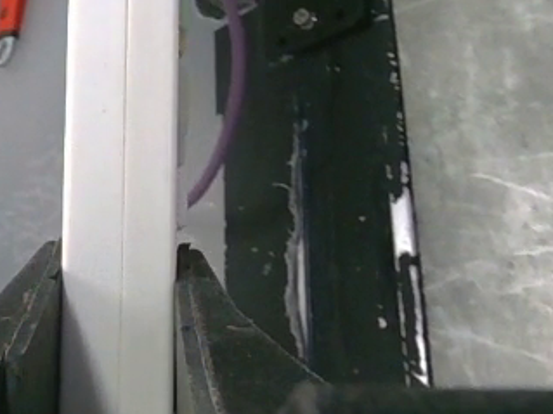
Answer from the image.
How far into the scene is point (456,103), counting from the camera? 380 mm
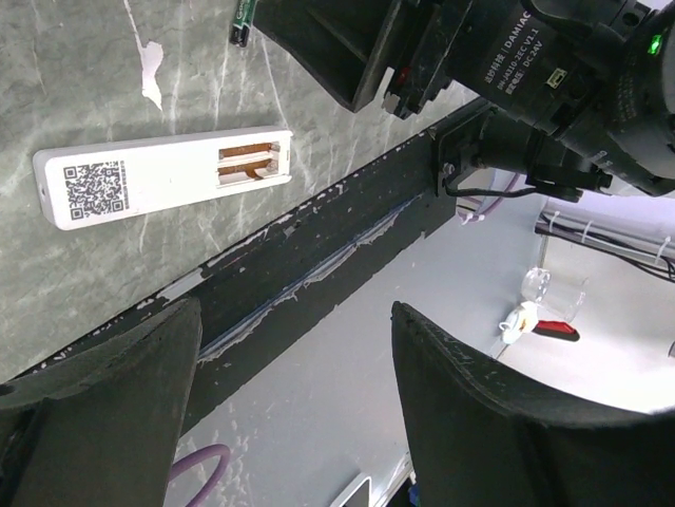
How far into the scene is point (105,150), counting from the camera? 210 mm
